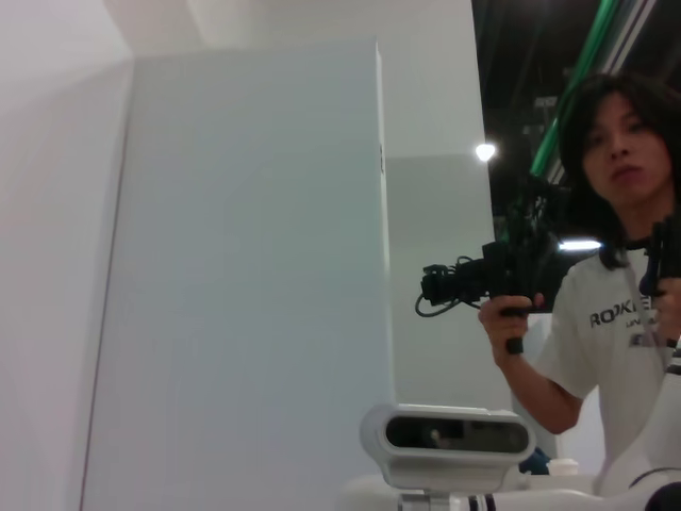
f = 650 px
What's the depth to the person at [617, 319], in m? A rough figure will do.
about 1.05 m

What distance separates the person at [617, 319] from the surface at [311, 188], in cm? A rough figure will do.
about 56 cm

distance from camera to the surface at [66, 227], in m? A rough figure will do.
about 0.74 m

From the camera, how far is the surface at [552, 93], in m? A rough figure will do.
about 4.30 m

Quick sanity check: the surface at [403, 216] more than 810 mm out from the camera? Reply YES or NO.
YES

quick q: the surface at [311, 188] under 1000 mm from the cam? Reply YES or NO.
YES

